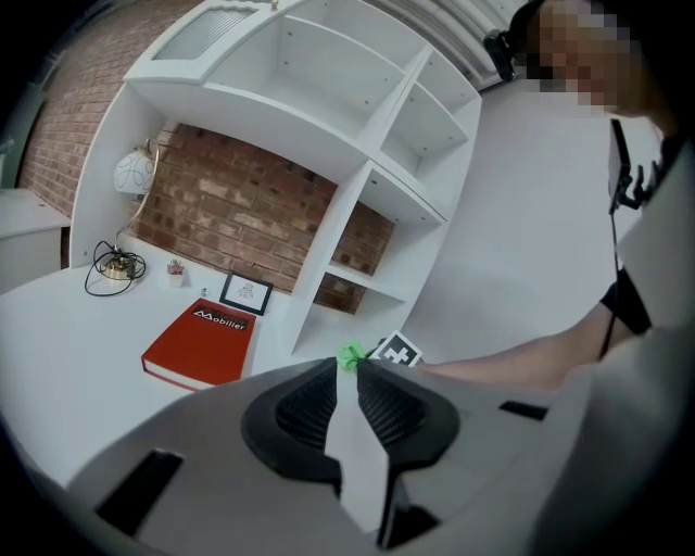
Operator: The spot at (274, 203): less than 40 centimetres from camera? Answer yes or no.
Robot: No.
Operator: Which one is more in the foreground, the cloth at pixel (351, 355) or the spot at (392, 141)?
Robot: The cloth at pixel (351, 355).
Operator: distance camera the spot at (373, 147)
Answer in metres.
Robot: About 0.299 metres.
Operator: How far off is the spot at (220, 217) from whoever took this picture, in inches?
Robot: About 19.0 inches.
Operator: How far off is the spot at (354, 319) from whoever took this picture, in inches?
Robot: About 26.3 inches.
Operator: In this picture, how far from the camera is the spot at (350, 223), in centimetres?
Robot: About 64.4 centimetres.
